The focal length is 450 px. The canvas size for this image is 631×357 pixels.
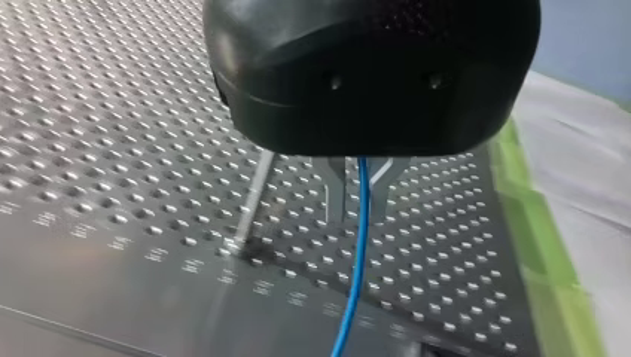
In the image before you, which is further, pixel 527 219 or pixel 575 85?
pixel 575 85

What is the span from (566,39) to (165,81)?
29.82 inches

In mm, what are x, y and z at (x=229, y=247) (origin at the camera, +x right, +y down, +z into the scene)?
(-52, 32, 260)

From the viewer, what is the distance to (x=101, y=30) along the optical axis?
0.41 metres

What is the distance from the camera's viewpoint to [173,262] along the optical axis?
24.0 cm

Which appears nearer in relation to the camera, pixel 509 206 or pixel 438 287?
pixel 438 287

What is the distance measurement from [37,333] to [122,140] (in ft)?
0.49

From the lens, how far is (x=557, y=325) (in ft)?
0.97

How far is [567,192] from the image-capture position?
0.45 m

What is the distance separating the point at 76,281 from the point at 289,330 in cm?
10.5

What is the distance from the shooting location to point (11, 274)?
208 millimetres

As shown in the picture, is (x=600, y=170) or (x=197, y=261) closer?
(x=197, y=261)

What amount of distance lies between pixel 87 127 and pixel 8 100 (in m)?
0.06

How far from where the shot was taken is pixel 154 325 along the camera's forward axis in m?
0.21

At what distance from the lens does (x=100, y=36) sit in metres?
0.41

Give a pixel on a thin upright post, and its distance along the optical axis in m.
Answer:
(252, 204), 0.240 m

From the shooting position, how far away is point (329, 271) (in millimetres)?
270

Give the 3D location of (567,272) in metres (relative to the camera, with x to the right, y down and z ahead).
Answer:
(0.187, 0.061, 0.343)
